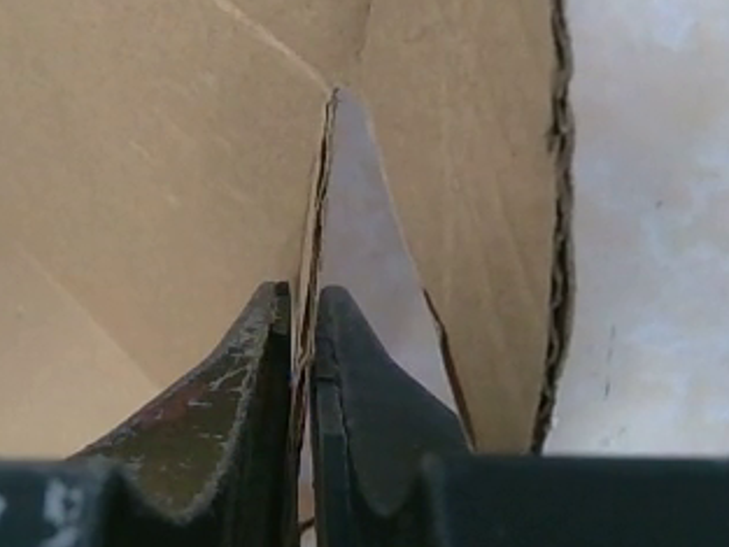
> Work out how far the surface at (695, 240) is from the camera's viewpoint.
12.6 inches.
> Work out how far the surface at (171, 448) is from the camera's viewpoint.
3.2 inches.
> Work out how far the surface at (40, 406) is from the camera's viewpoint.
13.5 inches.
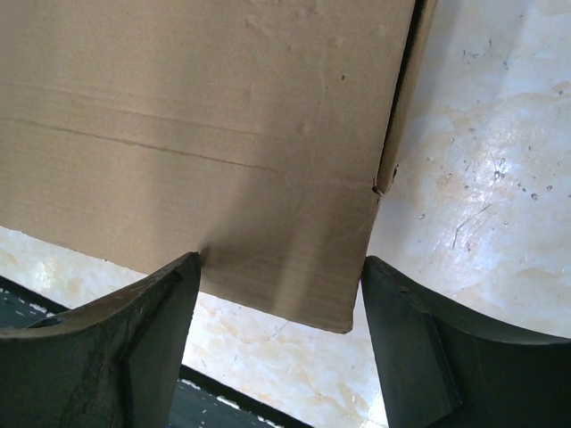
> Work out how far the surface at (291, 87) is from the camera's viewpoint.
5.2 inches.
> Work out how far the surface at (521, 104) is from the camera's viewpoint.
6.6 inches.
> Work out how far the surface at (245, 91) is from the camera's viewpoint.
5.4 inches.
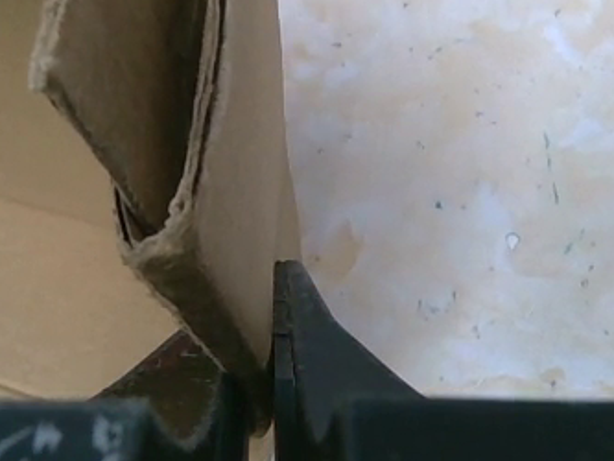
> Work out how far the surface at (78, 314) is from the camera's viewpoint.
9.4 inches.
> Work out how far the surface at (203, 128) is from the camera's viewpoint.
2.9 inches.
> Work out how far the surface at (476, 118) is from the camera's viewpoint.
9.8 inches.
